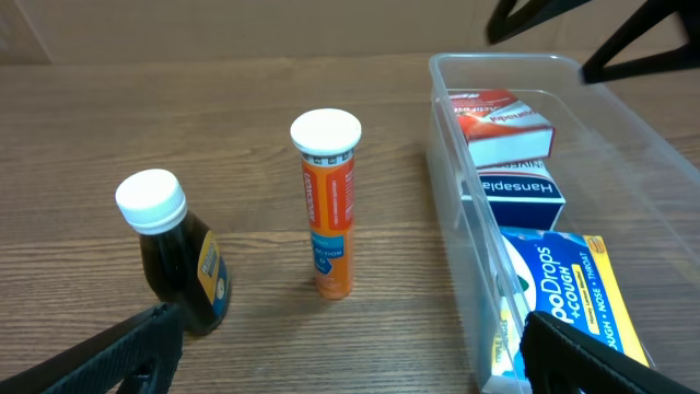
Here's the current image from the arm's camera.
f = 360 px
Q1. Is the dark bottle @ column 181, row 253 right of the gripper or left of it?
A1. Going by the photo, left.

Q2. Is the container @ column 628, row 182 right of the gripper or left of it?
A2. Going by the photo, right.

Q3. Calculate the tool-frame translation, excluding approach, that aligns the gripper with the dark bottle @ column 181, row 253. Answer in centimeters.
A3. The gripper should go 9.2 cm left and 3.9 cm down.

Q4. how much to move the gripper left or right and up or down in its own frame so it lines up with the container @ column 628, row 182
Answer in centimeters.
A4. The sideways and vertical offset from the gripper's axis to the container @ column 628, row 182 is 20.3 cm right and 3.1 cm down.

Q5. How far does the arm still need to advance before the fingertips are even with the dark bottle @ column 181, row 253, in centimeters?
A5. 8.8 cm forward.

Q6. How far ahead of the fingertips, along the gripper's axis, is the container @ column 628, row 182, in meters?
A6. Close to 0.167 m.

